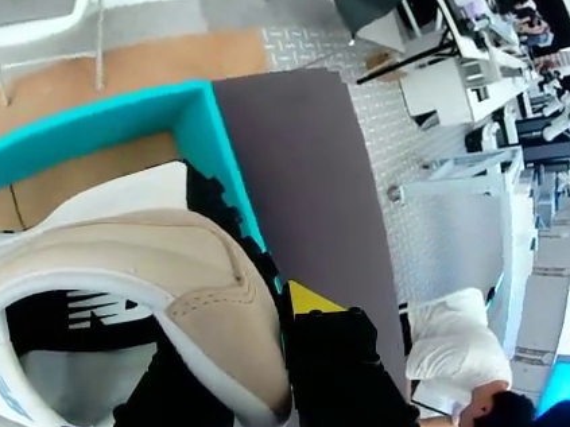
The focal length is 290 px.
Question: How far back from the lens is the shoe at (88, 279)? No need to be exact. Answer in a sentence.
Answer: Along the camera's viewing axis, the shoe at (88, 279) is 6 cm out.

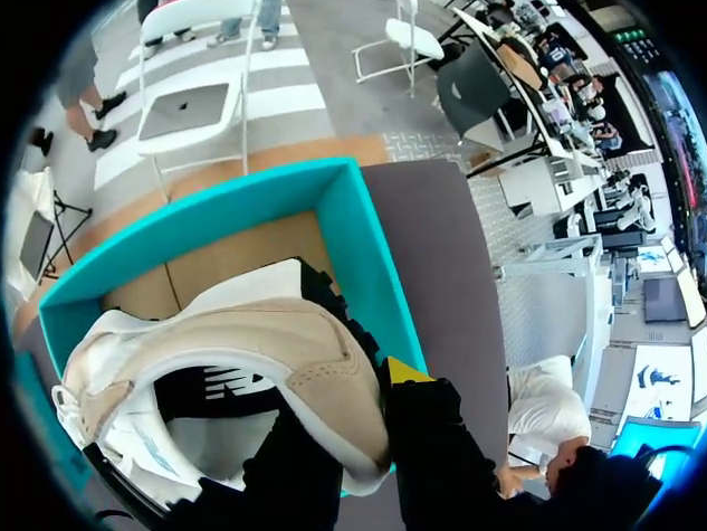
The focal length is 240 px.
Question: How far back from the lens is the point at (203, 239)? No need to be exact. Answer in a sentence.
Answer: Along the camera's viewing axis, the point at (203, 239) is 22 cm out.

